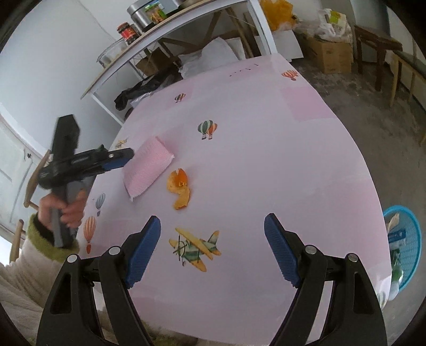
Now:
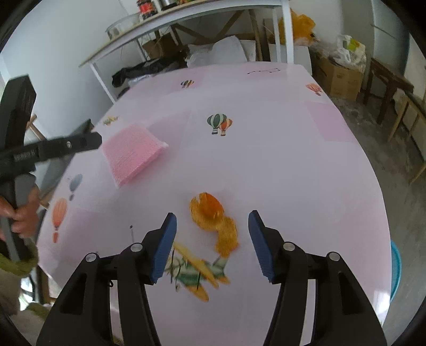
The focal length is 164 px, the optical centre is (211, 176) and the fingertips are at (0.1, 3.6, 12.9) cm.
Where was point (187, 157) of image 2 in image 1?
[185, 163]
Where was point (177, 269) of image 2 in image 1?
[182, 249]
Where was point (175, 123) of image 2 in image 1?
[173, 136]
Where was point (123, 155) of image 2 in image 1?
[136, 170]
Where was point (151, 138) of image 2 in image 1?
[158, 151]
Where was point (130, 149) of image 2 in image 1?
[141, 164]
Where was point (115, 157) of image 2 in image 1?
[129, 173]
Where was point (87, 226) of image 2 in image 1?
[114, 233]
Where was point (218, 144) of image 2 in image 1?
[207, 147]
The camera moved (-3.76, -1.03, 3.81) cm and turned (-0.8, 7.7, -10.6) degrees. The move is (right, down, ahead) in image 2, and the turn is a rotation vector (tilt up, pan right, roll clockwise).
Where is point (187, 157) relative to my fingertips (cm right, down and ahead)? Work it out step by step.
Match in image 1: (185, 163)
Lens distortion: small
Corrected for the turn = (185, 163) rotated by (0.8, -7.7, 10.6) degrees = (165, 153)
Disparity in x = 165 - 187 = -22 px
Pixels from centre = 165 - 211 = -46 px
Depth = (focal length * move right - pixels from centre * move ahead) / disparity = (164 * (-3.76) - (-46) * 3.81) / (-22) = (-616.64 - (-175.26)) / (-22) = -441.38 / (-22) = 20.1 cm
Right of the camera = (x - centre x) * depth / focal length = (187 - 211) * 20.1 / 164 = -2.9 cm
Down from the camera = (y - centre y) * depth / focal length = (157 - 176) * 20.1 / 164 = -2.3 cm
From the fingertips = (right, down, depth) - fingertips = (-2.9, -2.3, 20.1) - (0.1, 3.6, 12.9) = (-3.0, -5.9, 7.2) cm
Would closing now pinch that exact spot? no
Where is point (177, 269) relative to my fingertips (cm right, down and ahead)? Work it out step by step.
Match in image 1: (182, 249)
Lens distortion: large, but it has little effect on this depth
Corrected for the turn = (182, 249) rotated by (0.8, -7.7, 10.6) degrees = (146, 240)
Disparity in x = 146 - 177 = -31 px
Pixels from centre = 146 - 211 = -65 px
Depth = (focal length * move right - pixels from centre * move ahead) / disparity = (164 * (-3.76) - (-65) * 3.81) / (-31) = (-616.64 - (-247.65)) / (-31) = -368.99 / (-31) = 11.9 cm
Right of the camera ≈ -2.8 cm
Down from the camera ≈ 7.8 cm
From the fingertips = (right, down, depth) - fingertips = (-2.8, 7.8, 11.9) - (0.1, 3.6, 12.9) = (-2.9, 4.2, -1.0) cm
Would closing now pinch that exact spot? no
